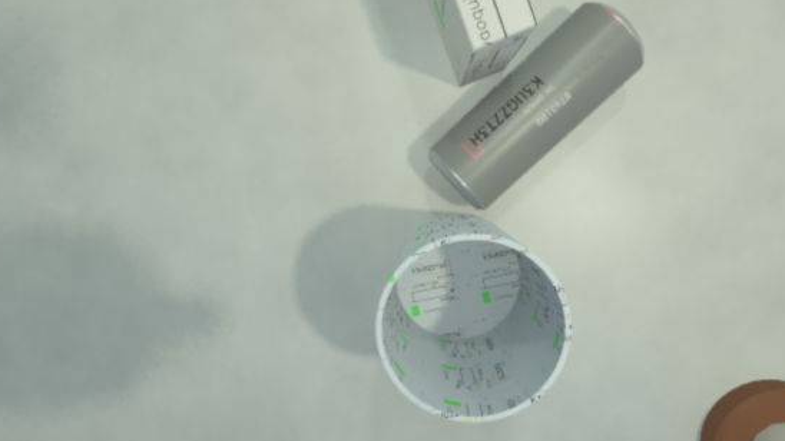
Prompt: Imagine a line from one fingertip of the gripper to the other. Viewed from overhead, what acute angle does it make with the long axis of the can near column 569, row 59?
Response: approx. 43°

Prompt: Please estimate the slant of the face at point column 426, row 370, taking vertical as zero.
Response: approx. 0°

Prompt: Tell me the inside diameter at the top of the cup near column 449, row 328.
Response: approx. 8.5 cm

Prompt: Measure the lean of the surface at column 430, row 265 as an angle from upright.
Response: approx. 90°

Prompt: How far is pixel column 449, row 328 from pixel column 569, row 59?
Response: approx. 18.9 cm

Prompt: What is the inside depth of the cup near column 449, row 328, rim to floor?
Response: approx. 12.3 cm

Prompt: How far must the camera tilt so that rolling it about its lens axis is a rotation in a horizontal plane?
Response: approx. 6°

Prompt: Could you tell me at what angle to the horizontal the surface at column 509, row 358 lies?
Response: approx. 90°

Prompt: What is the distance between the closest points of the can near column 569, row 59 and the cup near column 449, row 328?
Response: approx. 0.5 cm

